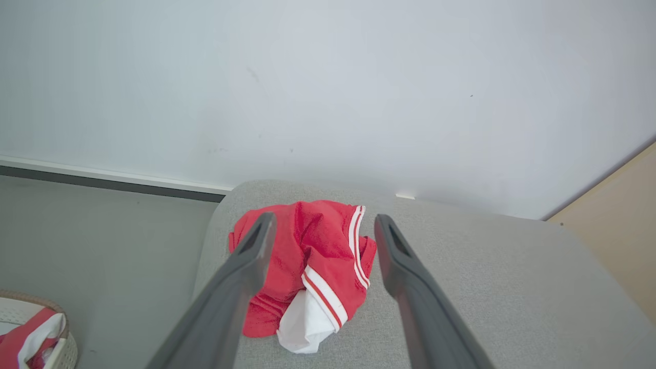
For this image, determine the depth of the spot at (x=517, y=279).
45.7 cm
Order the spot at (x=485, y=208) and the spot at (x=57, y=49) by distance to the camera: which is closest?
the spot at (x=57, y=49)
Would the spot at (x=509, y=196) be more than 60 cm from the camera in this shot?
yep
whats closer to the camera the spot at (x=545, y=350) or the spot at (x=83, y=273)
the spot at (x=545, y=350)
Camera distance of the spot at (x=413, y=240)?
44.3 cm
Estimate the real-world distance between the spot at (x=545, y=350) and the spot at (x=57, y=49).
102.0 cm
